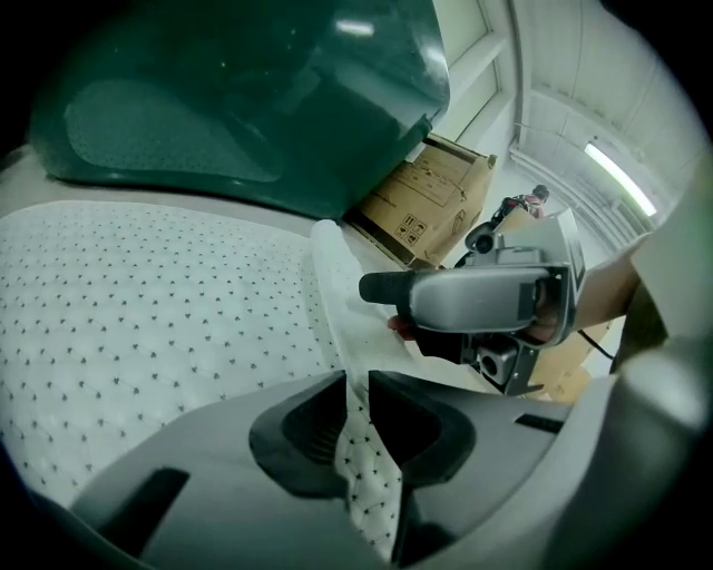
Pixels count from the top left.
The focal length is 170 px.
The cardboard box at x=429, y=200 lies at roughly 24.2 inches from the camera.
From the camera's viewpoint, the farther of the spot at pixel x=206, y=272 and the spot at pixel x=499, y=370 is the spot at pixel x=206, y=272.
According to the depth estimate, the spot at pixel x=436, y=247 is 30.0 inches from the camera.
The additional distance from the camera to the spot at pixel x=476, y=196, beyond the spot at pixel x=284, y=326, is 18.0 inches.
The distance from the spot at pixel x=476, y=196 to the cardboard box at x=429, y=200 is 9.4 inches.
